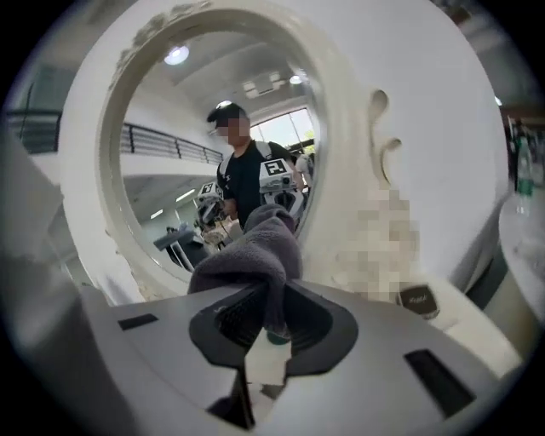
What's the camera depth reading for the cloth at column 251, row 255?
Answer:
0.099 m.
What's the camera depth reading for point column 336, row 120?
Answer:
0.106 m.
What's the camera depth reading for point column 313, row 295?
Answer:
0.075 m.
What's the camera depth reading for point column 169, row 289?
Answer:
0.202 m.
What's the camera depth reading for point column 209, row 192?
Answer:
0.574 m.
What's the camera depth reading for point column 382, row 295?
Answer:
0.159 m.
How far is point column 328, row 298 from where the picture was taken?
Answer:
0.068 m.
